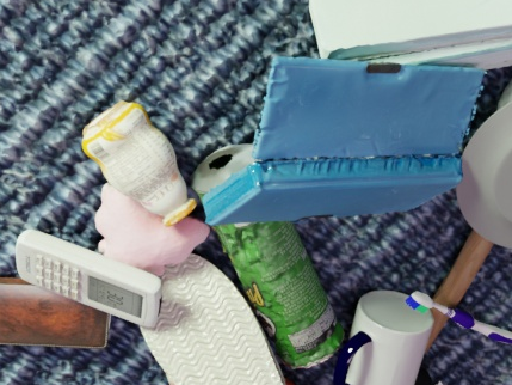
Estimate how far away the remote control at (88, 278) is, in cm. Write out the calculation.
Edges: (15, 249), (160, 305)
Real span across the view ≈ 14.1 cm
Apparent span = sqrt((160 - 15)^2 + (305 - 249)^2) = 155 px
Focal length ≈ 1100 px
Depth = focal length * real span / apparent span = 1100 * 14.1 / 155 = 100.1 cm
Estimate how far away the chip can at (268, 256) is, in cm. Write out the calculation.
Edges: (215, 150), (322, 363)
Real span across the view ≈ 22.4 cm
Apparent span = sqrt((322 - 215)^2 + (363 - 150)^2) = 238 px
Depth = focal length * real span / apparent span = 1100 * 22.4 / 238 = 103.5 cm
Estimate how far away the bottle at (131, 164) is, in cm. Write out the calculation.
Edges: (100, 113), (183, 218)
Real span across the view ≈ 11.5 cm
Apparent span = sqrt((183 - 100)^2 + (218 - 113)^2) = 134 px
Depth = focal length * real span / apparent span = 1100 * 11.5 / 134 = 94.4 cm
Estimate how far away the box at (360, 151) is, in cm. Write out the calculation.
Edges: (207, 221), (483, 72)
Real span across the view ≈ 26.6 cm
Apparent span = sqrt((483 - 207)^2 + (221 - 72)^2) = 314 px
Depth = focal length * real span / apparent span = 1100 * 26.6 / 314 = 93.2 cm
